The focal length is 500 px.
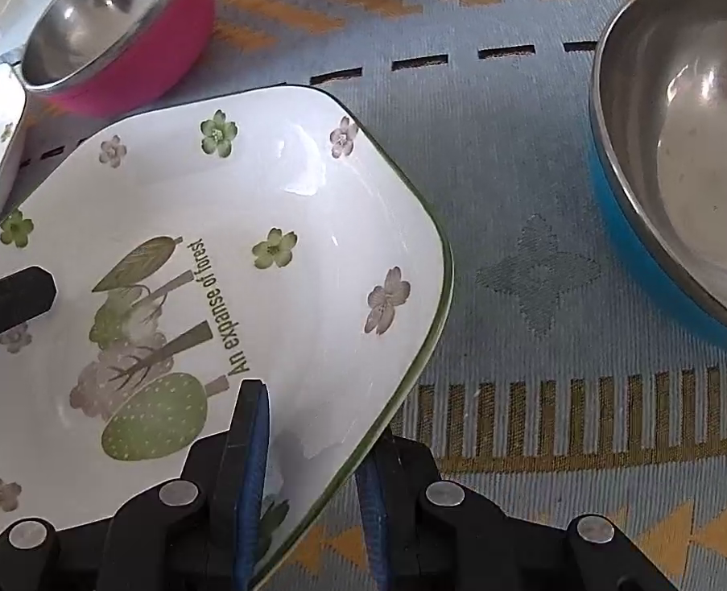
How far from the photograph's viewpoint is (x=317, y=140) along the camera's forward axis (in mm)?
153

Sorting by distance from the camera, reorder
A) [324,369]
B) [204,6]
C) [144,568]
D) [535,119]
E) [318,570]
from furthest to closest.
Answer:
1. [204,6]
2. [535,119]
3. [318,570]
4. [324,369]
5. [144,568]

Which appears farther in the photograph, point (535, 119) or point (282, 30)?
point (282, 30)

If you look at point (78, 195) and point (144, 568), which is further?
point (78, 195)

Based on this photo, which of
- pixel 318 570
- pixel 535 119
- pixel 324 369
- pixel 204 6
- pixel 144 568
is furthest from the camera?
pixel 204 6

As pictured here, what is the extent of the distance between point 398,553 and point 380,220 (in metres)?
0.086

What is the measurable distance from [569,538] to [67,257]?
0.198 meters

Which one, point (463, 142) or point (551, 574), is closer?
point (551, 574)

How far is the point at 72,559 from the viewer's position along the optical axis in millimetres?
63

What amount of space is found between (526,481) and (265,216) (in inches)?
4.80

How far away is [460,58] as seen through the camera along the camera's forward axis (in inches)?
7.58

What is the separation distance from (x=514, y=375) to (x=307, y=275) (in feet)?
0.241

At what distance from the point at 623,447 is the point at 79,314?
199 millimetres

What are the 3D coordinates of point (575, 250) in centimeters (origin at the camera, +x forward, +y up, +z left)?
(15.9, 1.5, -7.3)

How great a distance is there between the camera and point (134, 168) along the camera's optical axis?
179 mm

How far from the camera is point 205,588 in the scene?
0.066m

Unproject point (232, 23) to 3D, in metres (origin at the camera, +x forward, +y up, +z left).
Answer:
(0.241, 0.153, 0.070)

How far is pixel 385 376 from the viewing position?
0.366ft

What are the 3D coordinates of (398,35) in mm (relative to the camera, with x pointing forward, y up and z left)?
(205, 118, -19)

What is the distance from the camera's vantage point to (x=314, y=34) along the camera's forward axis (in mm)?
221

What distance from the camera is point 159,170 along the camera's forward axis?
0.584 ft

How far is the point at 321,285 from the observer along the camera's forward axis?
5.71 inches

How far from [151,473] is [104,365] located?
0.155 feet
